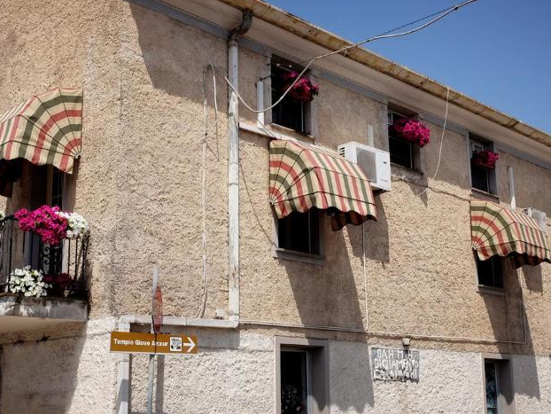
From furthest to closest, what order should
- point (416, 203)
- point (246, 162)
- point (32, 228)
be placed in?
point (416, 203), point (246, 162), point (32, 228)

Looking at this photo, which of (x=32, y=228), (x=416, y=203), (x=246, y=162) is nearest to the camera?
(x=32, y=228)

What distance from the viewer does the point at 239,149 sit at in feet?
39.9

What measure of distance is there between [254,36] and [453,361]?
710 cm

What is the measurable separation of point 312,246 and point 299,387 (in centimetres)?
234

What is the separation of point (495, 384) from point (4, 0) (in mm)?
12042

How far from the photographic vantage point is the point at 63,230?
1010 centimetres

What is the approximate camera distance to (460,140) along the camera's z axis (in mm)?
16729

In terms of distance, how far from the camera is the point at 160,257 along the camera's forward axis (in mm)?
10723

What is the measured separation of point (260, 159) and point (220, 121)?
3.14 ft

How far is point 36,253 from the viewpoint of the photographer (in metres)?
12.1

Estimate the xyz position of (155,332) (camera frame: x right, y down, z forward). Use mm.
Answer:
(-1542, 1616, 9834)

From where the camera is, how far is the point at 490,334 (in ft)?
51.7

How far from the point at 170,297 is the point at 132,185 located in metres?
1.64

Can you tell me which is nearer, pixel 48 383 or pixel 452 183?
pixel 48 383

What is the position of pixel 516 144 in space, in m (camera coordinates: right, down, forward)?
(5.58, -1.43, 18.22)

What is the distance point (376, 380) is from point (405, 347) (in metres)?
1.04

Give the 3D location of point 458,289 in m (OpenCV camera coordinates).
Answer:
(3.60, 1.63, 15.36)

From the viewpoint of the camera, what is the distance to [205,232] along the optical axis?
11.3 metres

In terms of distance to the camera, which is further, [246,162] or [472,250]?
[472,250]

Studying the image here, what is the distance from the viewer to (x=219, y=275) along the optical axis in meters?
11.3

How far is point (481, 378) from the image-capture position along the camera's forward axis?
15203 millimetres

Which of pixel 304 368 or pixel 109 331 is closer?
pixel 109 331
